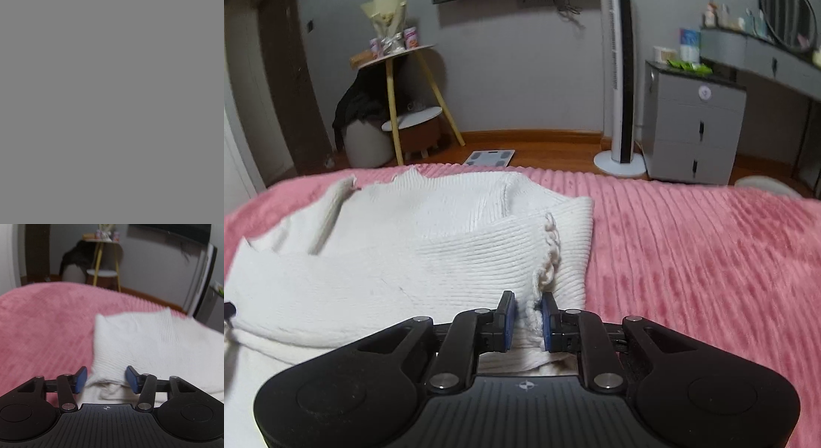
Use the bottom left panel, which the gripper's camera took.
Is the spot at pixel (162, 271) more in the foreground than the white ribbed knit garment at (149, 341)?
No
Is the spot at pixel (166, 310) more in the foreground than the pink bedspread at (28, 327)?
No
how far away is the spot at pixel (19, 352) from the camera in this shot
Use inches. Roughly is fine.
Somewhere near 7 in.
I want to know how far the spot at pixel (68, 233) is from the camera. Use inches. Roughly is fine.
Around 57 in.
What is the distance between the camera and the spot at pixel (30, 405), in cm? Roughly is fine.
5 cm.
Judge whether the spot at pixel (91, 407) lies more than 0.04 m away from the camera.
Yes
